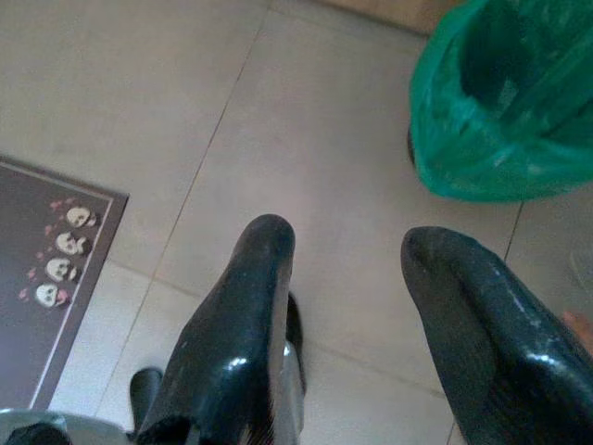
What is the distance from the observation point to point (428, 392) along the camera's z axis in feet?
2.09

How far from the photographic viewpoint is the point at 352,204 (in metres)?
0.69

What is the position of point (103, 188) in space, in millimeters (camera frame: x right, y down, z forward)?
(-371, -49, 716)

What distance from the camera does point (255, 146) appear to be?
718mm

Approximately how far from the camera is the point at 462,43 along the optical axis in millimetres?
453

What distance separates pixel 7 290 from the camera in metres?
0.69

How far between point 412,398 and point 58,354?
0.63 meters

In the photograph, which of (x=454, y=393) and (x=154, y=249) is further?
(x=154, y=249)

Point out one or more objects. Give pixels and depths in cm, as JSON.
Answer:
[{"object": "green-lined bin", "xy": [504, 111], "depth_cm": 55.8}]

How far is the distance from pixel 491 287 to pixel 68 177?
0.82 meters

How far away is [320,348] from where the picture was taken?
0.66m

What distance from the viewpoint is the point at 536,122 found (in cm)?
53.1

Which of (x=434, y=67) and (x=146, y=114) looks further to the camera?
(x=146, y=114)

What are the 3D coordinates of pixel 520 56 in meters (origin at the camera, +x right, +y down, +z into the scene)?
(0.305, -0.215, 0.505)

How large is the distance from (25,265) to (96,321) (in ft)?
0.57

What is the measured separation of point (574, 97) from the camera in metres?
0.49

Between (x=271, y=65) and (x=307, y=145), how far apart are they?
18.2cm

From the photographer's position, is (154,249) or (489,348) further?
(154,249)
